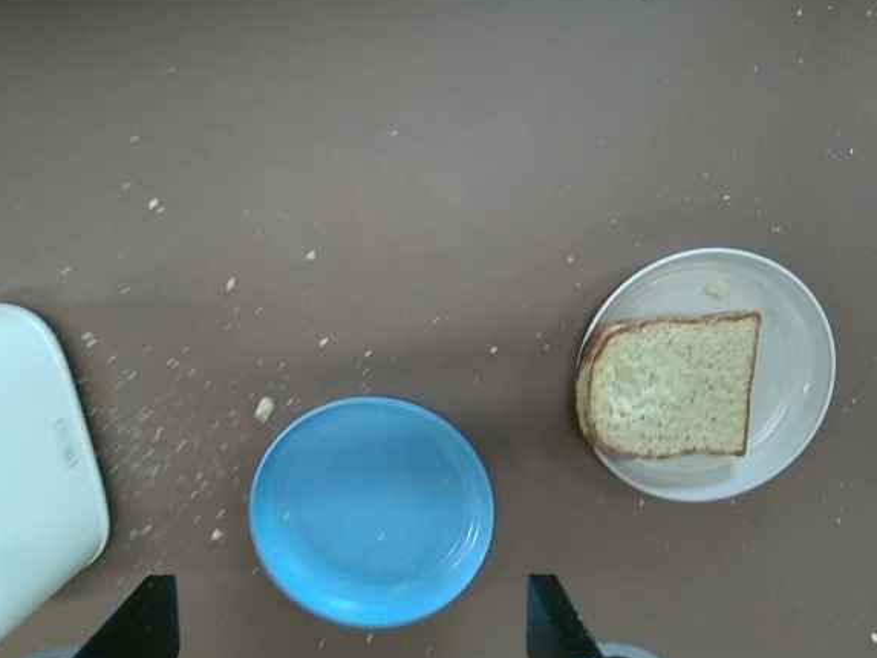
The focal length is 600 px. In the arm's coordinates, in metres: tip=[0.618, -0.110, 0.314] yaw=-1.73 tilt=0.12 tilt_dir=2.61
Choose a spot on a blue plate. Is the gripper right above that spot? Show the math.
Blue plate: pixel (372, 502)
Going straight down, the gripper lands at: (396, 361)
Gap right in the image ≈ -0.022 m
Gap up in the image ≈ -0.119 m
Image right, in the arm's axes = (cos(yaw), sin(yaw)) = (cos(-1.73), sin(-1.73)) = (-0.159, -0.987)
Image up, in the arm's axes = (-sin(yaw), cos(yaw)) = (0.987, -0.159)
Move = gap right × image right + gap up × image up = -0.022 × (-0.159, -0.987) + (-0.119) × (0.987, -0.159) = (-0.114, 0.041) m
Target = tip + move = (0.618, -0.110) + (-0.114, 0.041) = (0.504, -0.069) m
Length of the move = √((-0.114)² + 0.041²) = 0.121 m
Lined up (within 0.02 m)? 0.121 ≥ 0.02, so no
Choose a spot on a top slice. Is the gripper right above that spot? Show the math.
Top slice: pixel (665, 383)
Going straight down, the gripper lands at: (396, 361)
Gap right in the image ≈ 0.203 m
Gap up in the image ≈ -0.014 m
Image right, in the arm's axes = (cos(yaw), sin(yaw)) = (cos(-1.73), sin(-1.73)) = (-0.159, -0.987)
Image up, in the arm's axes = (-sin(yaw), cos(yaw)) = (0.987, -0.159)
Move = gap right × image right + gap up × image up = 0.203 × (-0.159, -0.987) + (-0.014) × (0.987, -0.159) = (-0.046, -0.198) m
Target = tip + move = (0.618, -0.110) + (-0.046, -0.198) = (0.572, -0.308) m
Length of the move = √((-0.046)² + (-0.198)²) = 0.203 m
Lined up (within 0.02 m)? 0.203 ≥ 0.02, so no
